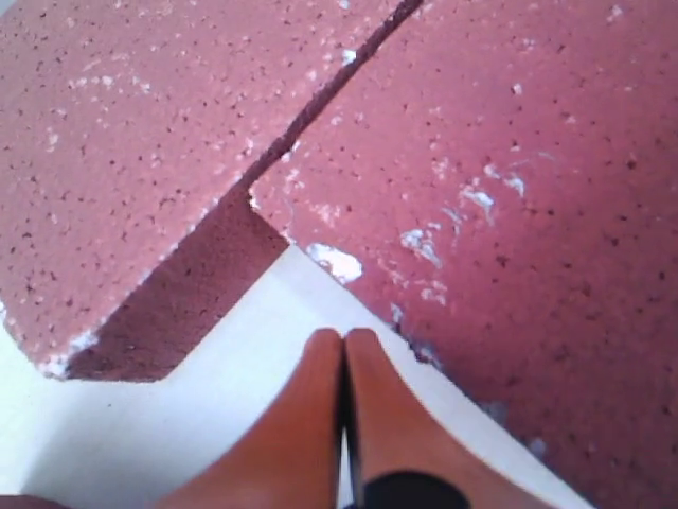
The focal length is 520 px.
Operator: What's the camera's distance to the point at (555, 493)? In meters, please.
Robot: 0.140 m
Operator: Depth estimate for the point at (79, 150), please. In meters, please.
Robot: 0.157 m
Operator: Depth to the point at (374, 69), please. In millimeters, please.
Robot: 139 mm
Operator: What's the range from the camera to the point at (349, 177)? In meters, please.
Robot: 0.130 m
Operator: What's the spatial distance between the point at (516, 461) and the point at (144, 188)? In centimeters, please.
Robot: 12.7 cm
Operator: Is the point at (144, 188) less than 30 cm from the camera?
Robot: yes
